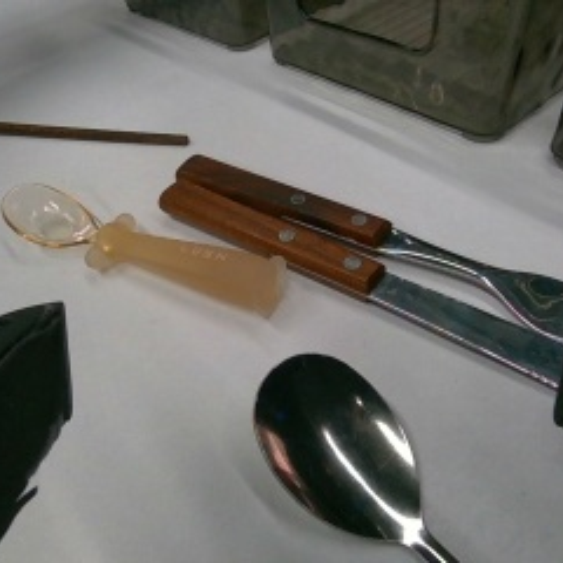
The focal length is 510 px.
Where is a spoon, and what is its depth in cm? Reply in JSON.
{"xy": [338, 451], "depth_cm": 12.5}
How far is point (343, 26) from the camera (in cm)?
24.2
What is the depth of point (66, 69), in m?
0.34
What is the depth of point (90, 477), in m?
0.14
